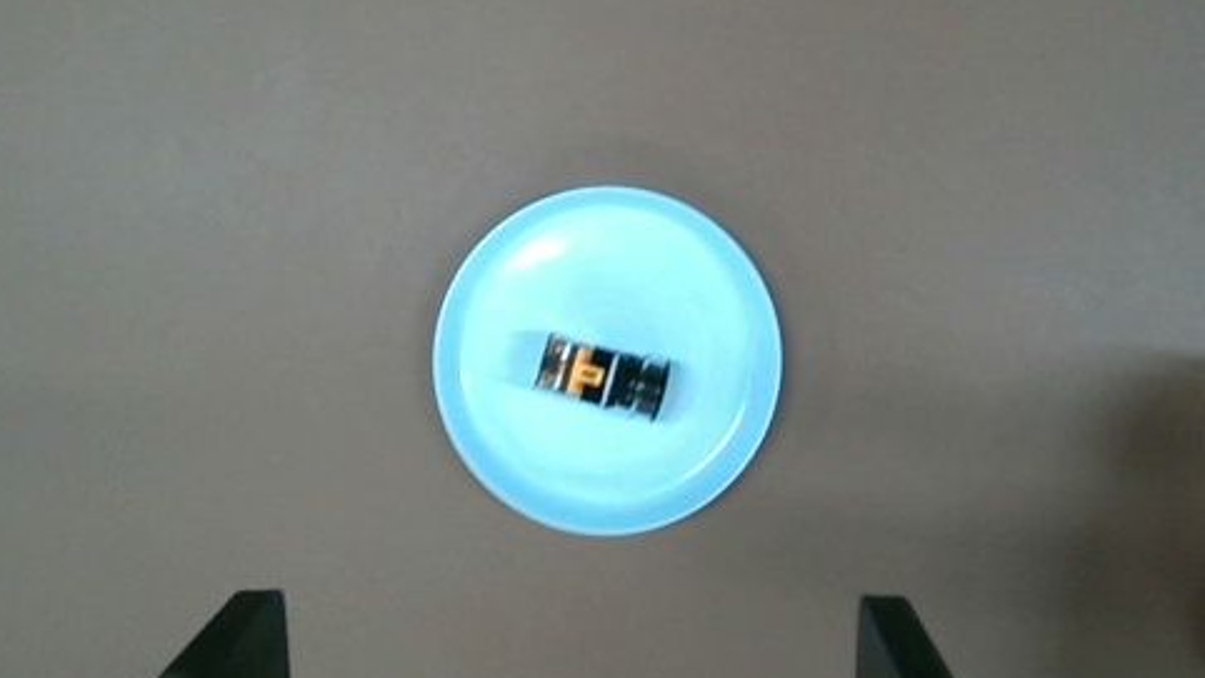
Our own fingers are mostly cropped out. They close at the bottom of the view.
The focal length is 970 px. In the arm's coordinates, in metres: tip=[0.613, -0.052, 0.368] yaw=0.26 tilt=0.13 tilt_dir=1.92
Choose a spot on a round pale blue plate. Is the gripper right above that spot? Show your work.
Round pale blue plate: pixel (616, 268)
Where the gripper would land: (624, 420)
Offset right in the image ~ -0.003 m
Offset up in the image ~ 0.083 m
Image right, in the arm's axes = (cos(yaw), sin(yaw)) = (cos(0.26), sin(0.26)) = (0.966, 0.257)
Image up, in the arm's axes = (-sin(yaw), cos(yaw)) = (-0.257, 0.966)
Move = offset right * image right + offset up * image up = -0.003 * (0.966, 0.257) + 0.083 * (-0.257, 0.966) = (-0.024, 0.079) m
Goal = tip + move = (0.613, -0.052) + (-0.024, 0.079) = (0.589, 0.027) m
Distance to move = sqrt((-0.024)**2 + 0.079**2) = 0.083 m
Lined up (within 0.02 m)? 0.083 >= 0.02, so no
